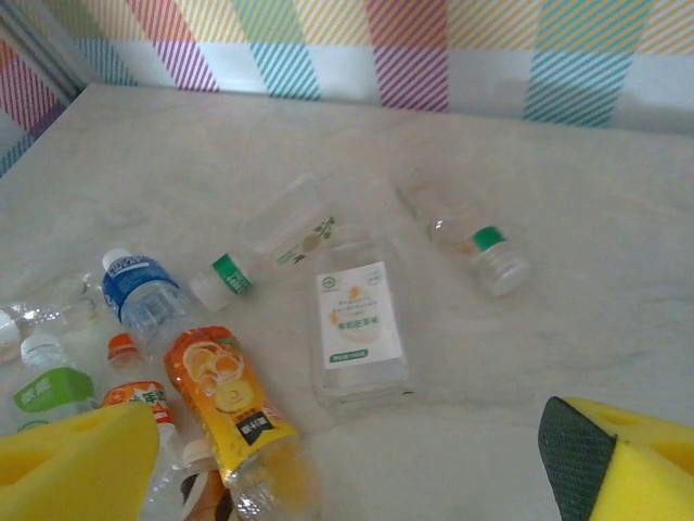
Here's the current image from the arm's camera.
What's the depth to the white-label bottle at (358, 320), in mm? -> Approx. 343 millimeters
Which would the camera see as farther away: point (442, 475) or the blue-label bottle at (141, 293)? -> The blue-label bottle at (141, 293)
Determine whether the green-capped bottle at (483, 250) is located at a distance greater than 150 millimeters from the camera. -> Yes
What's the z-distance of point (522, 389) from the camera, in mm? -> Approx. 338 millimeters
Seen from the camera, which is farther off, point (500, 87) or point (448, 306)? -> Point (500, 87)
